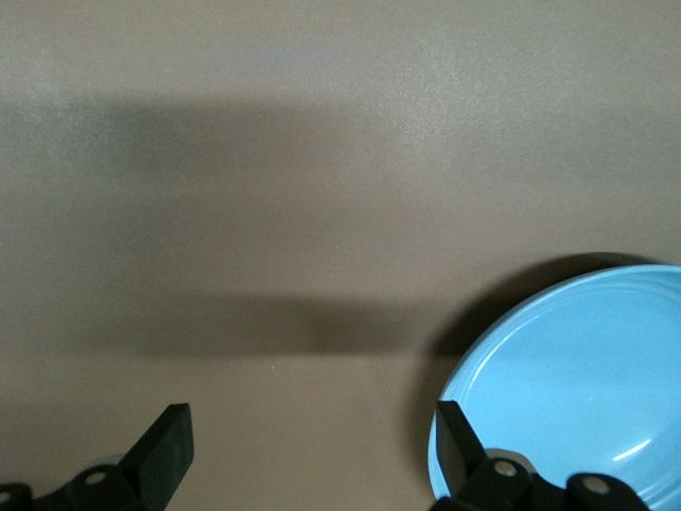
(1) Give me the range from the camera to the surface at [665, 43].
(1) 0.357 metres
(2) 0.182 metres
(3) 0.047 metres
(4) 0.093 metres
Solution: (2)
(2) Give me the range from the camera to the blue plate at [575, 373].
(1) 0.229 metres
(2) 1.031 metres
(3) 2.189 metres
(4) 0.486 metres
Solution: (1)
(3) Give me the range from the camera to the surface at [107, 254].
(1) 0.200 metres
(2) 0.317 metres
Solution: (1)
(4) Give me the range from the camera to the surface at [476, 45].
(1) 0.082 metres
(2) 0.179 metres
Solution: (2)
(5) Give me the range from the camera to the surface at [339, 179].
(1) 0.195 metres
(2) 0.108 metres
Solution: (1)
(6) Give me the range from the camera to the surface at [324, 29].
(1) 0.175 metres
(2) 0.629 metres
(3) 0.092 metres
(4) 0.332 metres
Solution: (1)
